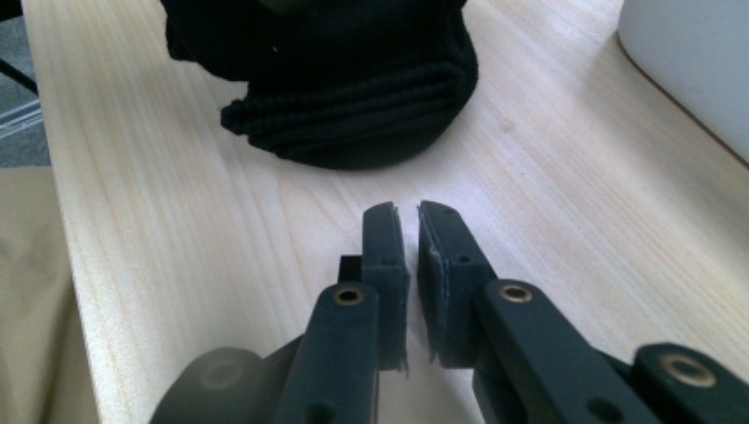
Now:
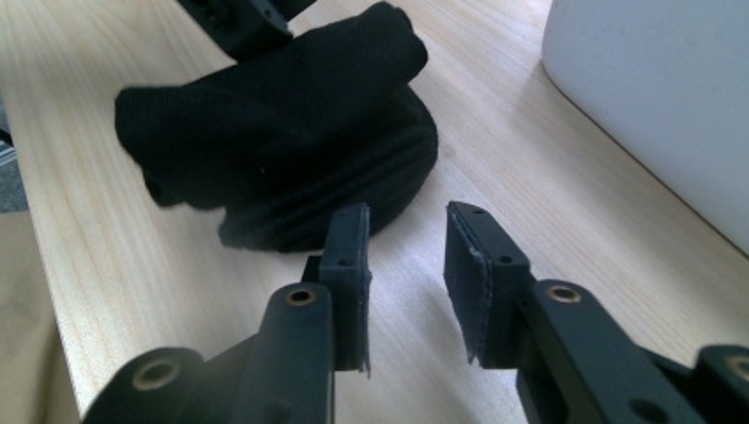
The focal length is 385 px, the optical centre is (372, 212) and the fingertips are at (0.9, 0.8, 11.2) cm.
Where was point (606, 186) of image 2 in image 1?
[689, 175]
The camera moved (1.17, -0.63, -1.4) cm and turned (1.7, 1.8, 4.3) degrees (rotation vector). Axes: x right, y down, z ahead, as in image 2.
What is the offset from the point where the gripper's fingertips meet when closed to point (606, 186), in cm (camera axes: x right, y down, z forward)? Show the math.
Match in image 1: (689, 175)
Lens distortion: small
Corrected for the turn = (689, 175) rotated by (-1.7, -1.8, -4.3) degrees = (665, 165)
Shift in x = 665 − 606 = 59 px
Pixels from centre = 665 − 372 = 293 px
Depth = (focal length × move right − pixels from centre × move ahead) ÷ shift = (385 × 1.17 − 293 × (-1.4)) ÷ 59 = (450.45 − (-410.2)) ÷ 59 = 860.65 ÷ 59 = 14.6 cm
Right of the camera = (x − centre x) × depth ÷ focal length = (606 − 372) × 14.6 ÷ 385 = 8.9 cm
Down from the camera = (y − centre y) × depth ÷ focal length = (186 − 212) × 14.6 ÷ 385 = -1.0 cm
From the fingertips = (right, down, depth) − fingertips = (8.9, -1.0, 14.6) − (0.9, 0.8, 11.2) = (8.0, -1.8, 3.4) cm
Would the fingertips close on that exact spot? no
